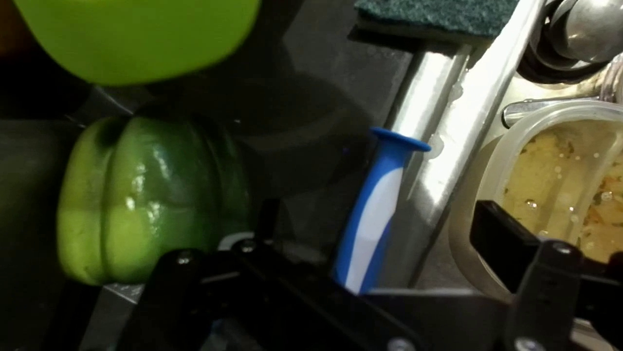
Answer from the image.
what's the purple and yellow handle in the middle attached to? the handle is actually blue and white, and it's not clear what it's attached to.
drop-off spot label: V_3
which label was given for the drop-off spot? V_3
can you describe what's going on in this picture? it looks like a kitchen sink area seen from a robot gripper, with the black jaws along the bottom. there's a pepper on a dark surface at the left, a brush-like handle near the metal edge, and a tub of cloudy liquid on the right. a scouring pad sits at the top and part of something bright lime green pokes in at the upper left.
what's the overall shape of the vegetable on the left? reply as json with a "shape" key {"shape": "blocky and rounded, with lobes"}
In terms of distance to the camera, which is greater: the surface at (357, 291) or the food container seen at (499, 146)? The food container seen at (499, 146) lies farther out.
